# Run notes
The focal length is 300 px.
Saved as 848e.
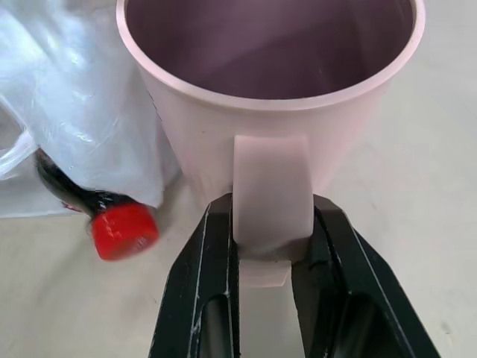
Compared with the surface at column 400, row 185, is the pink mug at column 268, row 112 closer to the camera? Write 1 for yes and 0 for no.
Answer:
1
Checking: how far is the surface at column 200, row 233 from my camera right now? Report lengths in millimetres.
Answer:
Approximately 68 millimetres
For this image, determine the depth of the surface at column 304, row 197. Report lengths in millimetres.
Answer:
Approximately 67 millimetres
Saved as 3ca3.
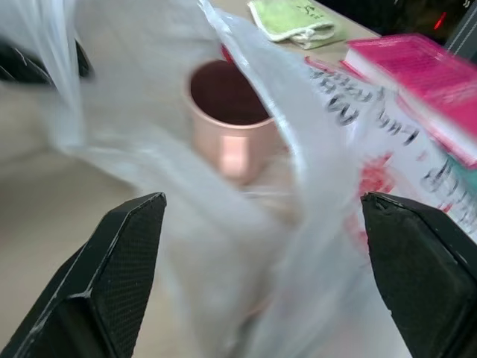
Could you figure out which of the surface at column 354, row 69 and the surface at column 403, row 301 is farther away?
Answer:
The surface at column 354, row 69
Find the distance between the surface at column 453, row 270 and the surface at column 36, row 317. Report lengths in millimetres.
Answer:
Approximately 83 millimetres
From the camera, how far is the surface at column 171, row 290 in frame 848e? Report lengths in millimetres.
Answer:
Approximately 59 millimetres
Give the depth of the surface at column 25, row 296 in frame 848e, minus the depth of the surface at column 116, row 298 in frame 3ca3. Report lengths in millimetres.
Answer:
81 millimetres
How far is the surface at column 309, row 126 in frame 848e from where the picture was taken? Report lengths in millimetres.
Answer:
Approximately 66 millimetres
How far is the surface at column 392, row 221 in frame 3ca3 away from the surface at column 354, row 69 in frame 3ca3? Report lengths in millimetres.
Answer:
Approximately 376 millimetres
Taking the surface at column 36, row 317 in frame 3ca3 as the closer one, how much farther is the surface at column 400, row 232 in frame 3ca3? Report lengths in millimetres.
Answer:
Approximately 24 millimetres
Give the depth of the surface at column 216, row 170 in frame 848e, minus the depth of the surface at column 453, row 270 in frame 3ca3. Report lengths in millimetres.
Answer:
27 millimetres
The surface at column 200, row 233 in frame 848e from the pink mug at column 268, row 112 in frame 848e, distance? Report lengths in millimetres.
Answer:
Approximately 31 millimetres
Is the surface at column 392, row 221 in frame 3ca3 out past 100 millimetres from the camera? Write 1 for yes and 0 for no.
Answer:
0
